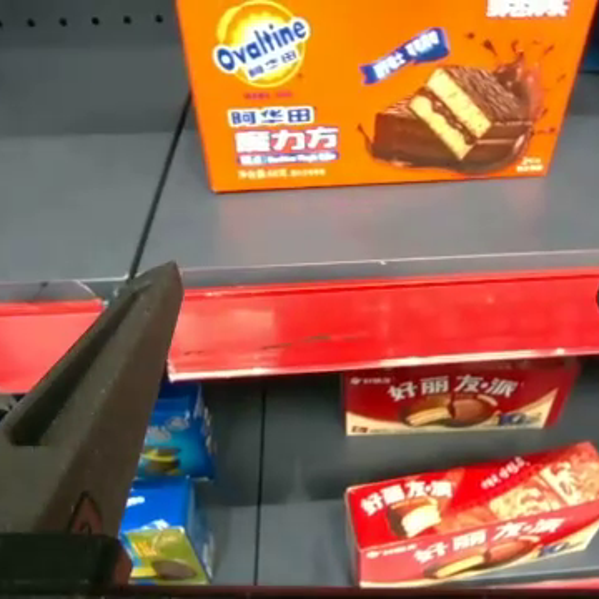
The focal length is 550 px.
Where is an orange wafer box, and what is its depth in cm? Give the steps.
Pixel: (383, 84)
Endpoints: (192, 96), (569, 96)
Size in the image = 569 − 192 = 377 px
Physical size ≈ 17.2 cm
Distance = focal length × physical size / size in the image = 550 × 17.2 / 377 = 25.1 cm
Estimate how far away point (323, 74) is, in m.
0.230
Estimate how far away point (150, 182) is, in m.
0.282
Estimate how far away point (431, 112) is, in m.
0.250
